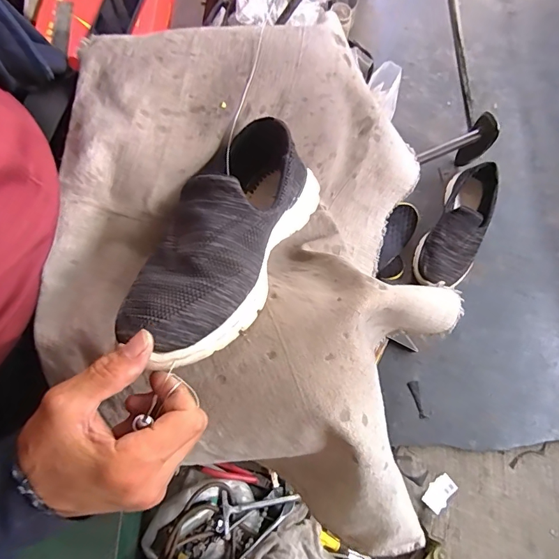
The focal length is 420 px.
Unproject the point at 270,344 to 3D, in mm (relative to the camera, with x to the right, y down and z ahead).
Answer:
(-6, 49, 311)

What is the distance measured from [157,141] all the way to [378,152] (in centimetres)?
26.5

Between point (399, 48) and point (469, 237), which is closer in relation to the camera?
point (469, 237)

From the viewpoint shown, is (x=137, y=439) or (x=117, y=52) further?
(x=117, y=52)

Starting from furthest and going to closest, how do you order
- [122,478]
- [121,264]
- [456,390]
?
[456,390] → [121,264] → [122,478]

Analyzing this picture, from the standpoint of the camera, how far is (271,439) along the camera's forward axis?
0.325 metres

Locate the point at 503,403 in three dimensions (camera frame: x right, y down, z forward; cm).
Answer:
(37.9, 21.0, 70.3)

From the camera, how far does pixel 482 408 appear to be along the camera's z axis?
27.66 inches

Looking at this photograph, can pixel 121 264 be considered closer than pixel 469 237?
Yes

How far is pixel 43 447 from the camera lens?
23.7cm

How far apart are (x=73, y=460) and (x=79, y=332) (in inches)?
4.63

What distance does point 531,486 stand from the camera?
68.2cm

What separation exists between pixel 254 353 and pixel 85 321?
0.456ft

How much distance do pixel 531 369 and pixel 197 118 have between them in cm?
68.5

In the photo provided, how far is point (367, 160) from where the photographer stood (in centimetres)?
50.9

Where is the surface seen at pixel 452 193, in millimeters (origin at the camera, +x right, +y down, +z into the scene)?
(317, -157, 761)

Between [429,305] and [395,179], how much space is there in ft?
0.688

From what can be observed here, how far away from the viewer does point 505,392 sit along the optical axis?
707 millimetres

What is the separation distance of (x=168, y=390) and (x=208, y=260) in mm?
93

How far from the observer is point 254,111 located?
0.406m

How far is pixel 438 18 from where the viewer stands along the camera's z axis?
2.910ft

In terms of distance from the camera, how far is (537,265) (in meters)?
0.768

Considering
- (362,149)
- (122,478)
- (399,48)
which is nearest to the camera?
(122,478)
